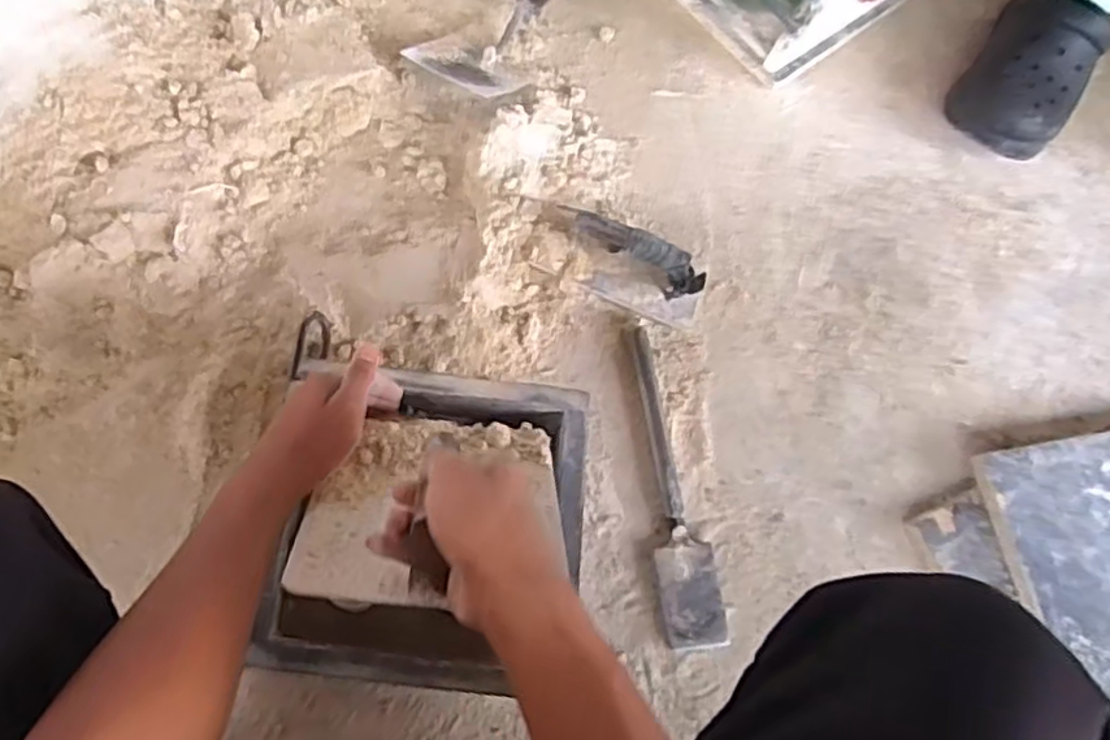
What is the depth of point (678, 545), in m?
0.744
